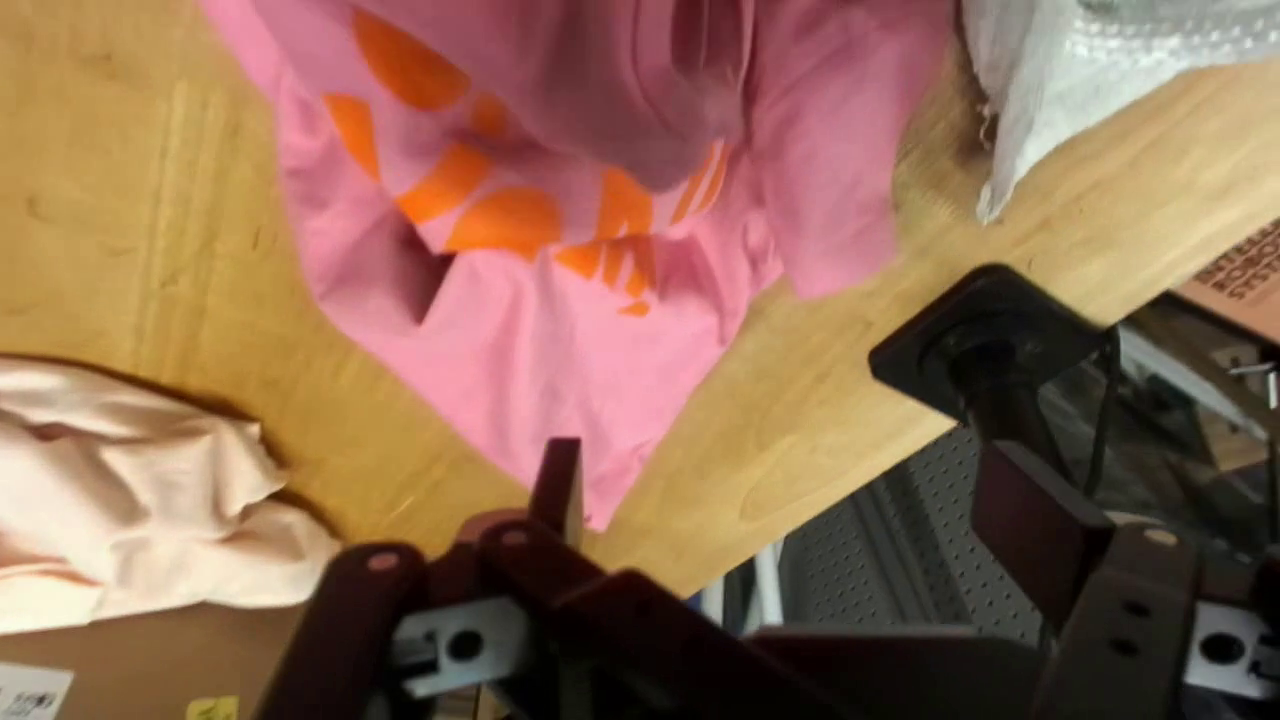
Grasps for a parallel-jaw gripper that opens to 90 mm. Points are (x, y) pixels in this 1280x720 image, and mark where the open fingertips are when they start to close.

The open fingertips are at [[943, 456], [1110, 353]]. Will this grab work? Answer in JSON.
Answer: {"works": true}

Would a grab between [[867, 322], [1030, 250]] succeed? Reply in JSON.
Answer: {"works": false, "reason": "slips"}

